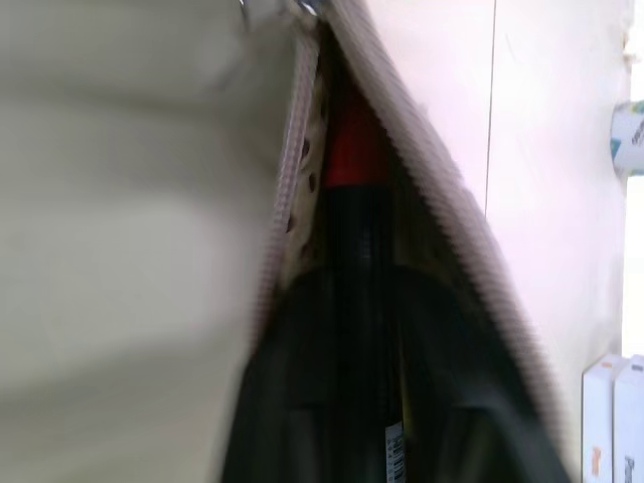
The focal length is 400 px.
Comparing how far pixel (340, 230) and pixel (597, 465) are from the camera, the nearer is pixel (340, 230).
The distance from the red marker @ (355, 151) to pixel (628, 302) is 593 millimeters.
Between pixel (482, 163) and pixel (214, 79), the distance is 191 millimeters.
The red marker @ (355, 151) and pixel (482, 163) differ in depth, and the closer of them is the red marker @ (355, 151).
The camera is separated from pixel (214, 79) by 118 millimeters.
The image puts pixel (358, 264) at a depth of 94 millimeters.
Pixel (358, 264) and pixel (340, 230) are 9 millimeters apart.
